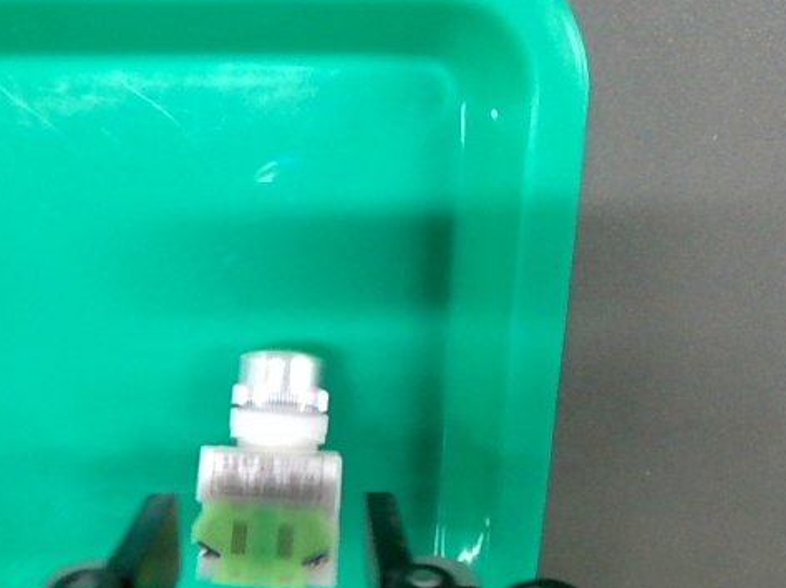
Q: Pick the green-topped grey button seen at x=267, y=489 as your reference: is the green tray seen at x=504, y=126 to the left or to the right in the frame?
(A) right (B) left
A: (A) right
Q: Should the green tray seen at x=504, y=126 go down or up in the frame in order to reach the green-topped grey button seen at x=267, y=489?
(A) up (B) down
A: (B) down
